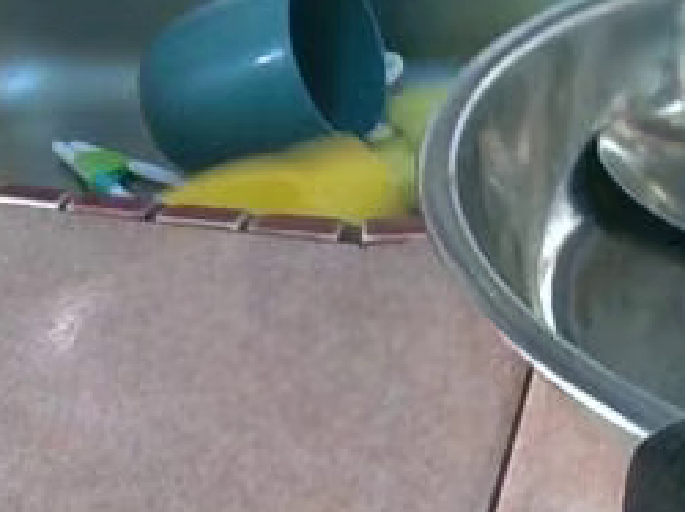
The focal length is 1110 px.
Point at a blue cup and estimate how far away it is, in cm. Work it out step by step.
Pixel: (272, 64)
Edge pixels: (152, 136), (377, 23)
Size in pixels = √((377 − 152)² + (136 − 23)²) = 252 px
True size ≈ 11.0 cm
Depth = focal length × true size ÷ size in pixels = 1110 × 11.0 ÷ 252 = 48.5 cm
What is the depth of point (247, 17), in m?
0.455
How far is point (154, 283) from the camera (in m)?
0.209
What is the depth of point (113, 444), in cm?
17.8
